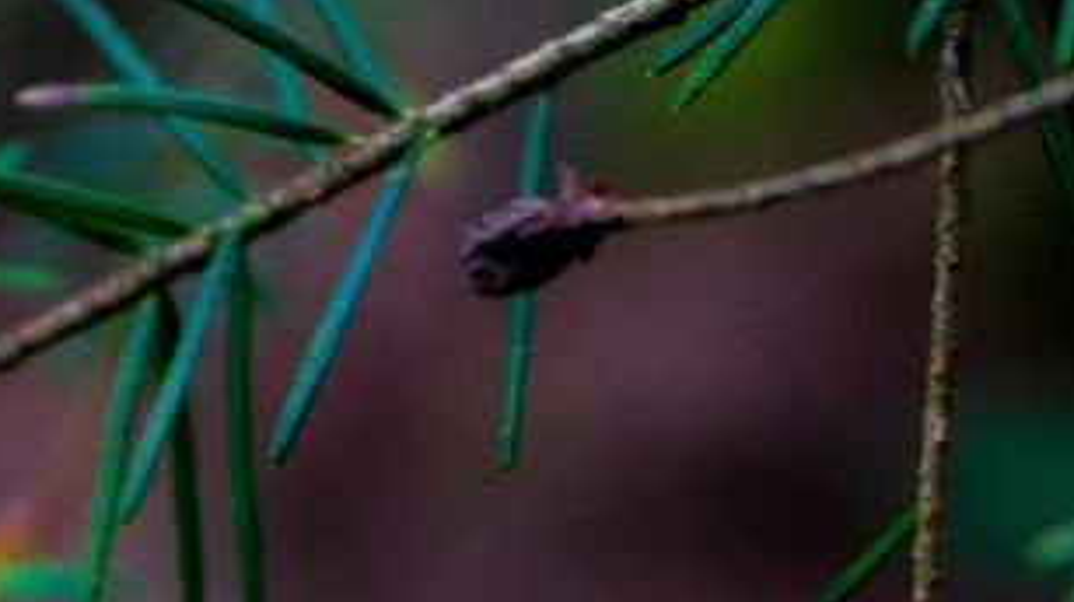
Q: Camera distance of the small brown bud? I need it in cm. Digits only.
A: 9.6
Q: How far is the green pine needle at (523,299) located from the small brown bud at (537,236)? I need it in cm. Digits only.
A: 0.5
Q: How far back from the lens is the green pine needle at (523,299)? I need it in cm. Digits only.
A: 10.0
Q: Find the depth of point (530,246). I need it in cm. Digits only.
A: 9.6
